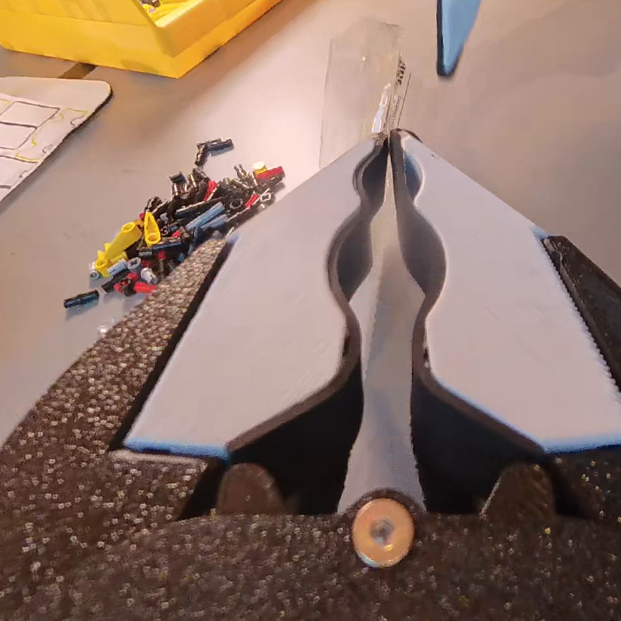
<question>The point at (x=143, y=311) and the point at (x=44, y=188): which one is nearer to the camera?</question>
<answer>the point at (x=143, y=311)</answer>
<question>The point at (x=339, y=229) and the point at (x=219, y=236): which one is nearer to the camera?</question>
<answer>the point at (x=339, y=229)</answer>
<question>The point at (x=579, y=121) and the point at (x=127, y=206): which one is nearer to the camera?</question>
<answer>the point at (x=579, y=121)</answer>
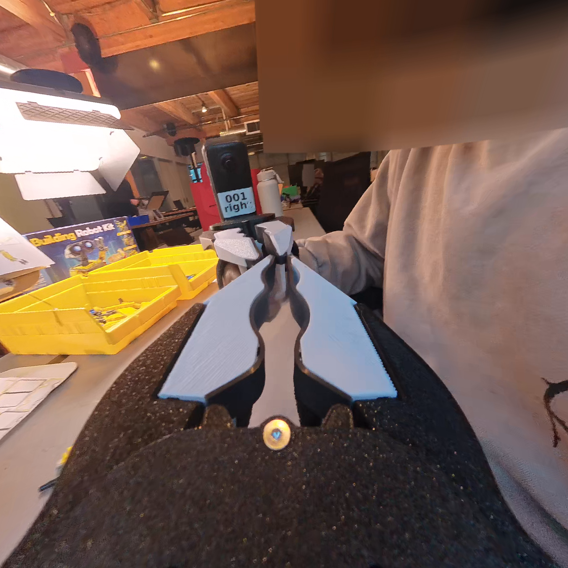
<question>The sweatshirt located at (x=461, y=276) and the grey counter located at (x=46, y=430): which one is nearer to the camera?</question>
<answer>the sweatshirt</answer>
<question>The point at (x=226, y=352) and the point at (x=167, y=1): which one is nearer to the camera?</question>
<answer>the point at (x=226, y=352)</answer>
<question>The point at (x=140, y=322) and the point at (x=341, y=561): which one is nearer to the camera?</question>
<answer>the point at (x=341, y=561)</answer>
